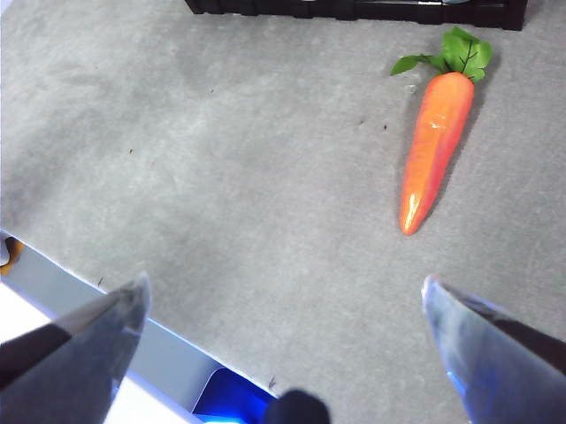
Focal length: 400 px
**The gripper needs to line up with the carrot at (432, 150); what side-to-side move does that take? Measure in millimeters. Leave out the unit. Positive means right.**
115

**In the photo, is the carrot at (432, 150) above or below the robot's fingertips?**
above

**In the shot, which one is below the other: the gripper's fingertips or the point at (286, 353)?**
the point at (286, 353)

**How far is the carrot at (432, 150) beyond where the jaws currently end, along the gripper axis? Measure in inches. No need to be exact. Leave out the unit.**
8

